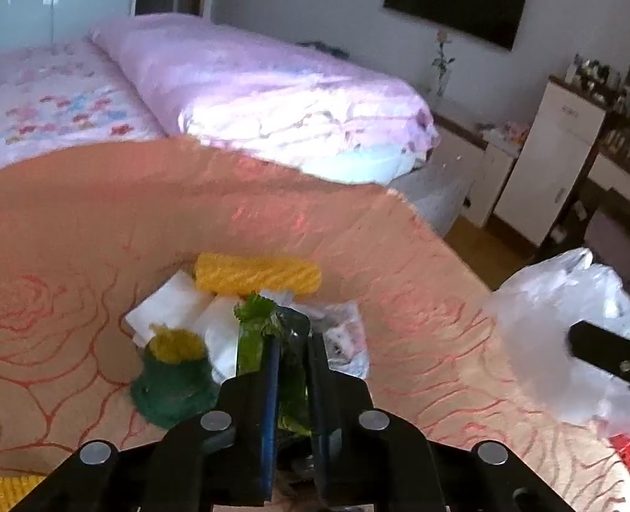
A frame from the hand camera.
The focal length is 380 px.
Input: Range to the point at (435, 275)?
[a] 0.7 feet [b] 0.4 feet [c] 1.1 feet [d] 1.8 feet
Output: [c] 1.1 feet
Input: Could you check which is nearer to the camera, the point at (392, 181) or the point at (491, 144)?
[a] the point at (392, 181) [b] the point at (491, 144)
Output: [a] the point at (392, 181)
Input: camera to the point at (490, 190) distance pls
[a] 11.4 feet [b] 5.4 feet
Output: [b] 5.4 feet
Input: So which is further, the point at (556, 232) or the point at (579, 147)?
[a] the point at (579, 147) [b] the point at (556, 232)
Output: [b] the point at (556, 232)
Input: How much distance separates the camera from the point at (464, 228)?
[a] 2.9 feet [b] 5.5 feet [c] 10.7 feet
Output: [b] 5.5 feet
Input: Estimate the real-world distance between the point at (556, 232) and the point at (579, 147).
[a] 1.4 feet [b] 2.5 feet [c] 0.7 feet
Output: [a] 1.4 feet
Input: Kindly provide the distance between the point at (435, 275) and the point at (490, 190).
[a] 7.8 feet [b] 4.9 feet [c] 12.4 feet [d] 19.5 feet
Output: [b] 4.9 feet
